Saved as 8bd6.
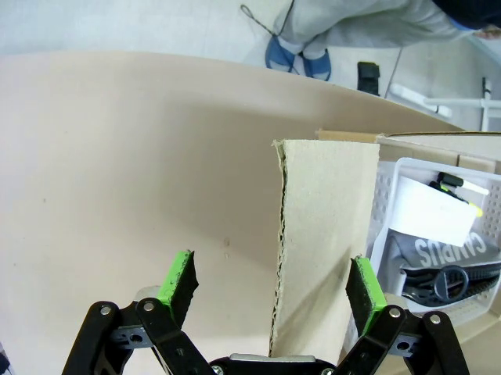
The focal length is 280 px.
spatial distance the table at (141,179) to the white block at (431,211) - 276mm
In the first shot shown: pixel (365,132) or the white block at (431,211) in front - the white block at (431,211)
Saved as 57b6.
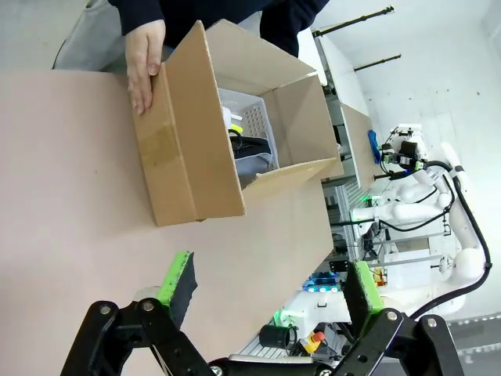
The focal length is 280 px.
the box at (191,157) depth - 374mm
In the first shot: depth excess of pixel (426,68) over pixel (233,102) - 968mm
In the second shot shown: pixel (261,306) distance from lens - 659mm
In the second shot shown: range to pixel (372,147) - 2264mm
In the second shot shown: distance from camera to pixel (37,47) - 968mm
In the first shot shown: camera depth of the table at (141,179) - 250mm
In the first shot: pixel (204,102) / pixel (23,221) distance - 227mm
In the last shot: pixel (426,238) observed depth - 2405mm
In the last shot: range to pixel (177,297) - 110mm
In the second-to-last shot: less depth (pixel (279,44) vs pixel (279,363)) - pixel (279,363)
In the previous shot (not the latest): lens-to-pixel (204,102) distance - 246mm
